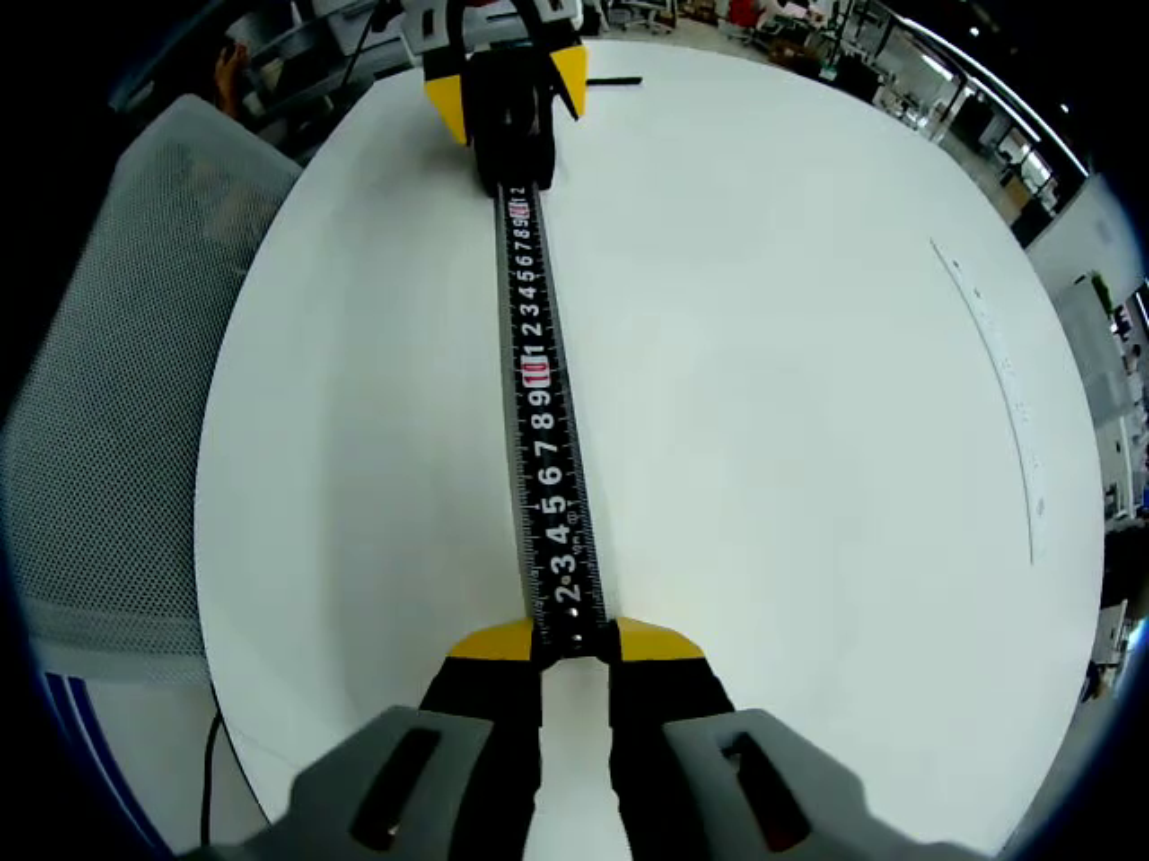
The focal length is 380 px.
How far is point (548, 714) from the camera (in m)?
0.115
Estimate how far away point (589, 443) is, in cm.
14.3
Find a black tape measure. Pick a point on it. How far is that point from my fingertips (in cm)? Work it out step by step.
Where the fingertips would meet: at (591, 617), depth: about 12.5 cm
Black tape measure: at (552, 512), depth: about 12.5 cm
Ahead = object depth - fingertip depth = 12.5 - 12.5 = 0.0 cm
Right of the fingertips: about -1.3 cm
Down from the fingertips: about -3.9 cm
Straight-line distance = sqrt(ahead^2 + right^2 + down^2) = sqrt(0.0^2 + (-1.3)^2 + (-3.9)^2) = 4.1 cm
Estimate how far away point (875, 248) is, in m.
0.182
